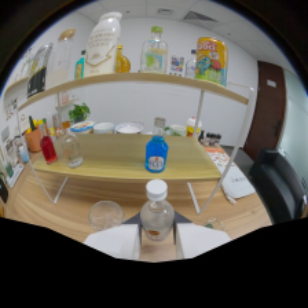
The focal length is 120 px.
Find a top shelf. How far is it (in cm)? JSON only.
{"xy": [138, 77], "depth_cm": 12.1}
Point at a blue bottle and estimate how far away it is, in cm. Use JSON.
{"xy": [157, 154], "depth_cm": 20.2}
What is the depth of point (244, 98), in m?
0.134
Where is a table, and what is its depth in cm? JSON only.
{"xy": [62, 206], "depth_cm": 27.2}
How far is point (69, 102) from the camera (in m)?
1.091
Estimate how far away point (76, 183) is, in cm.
36.8
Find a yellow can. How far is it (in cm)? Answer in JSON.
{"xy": [209, 61], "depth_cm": 12.0}
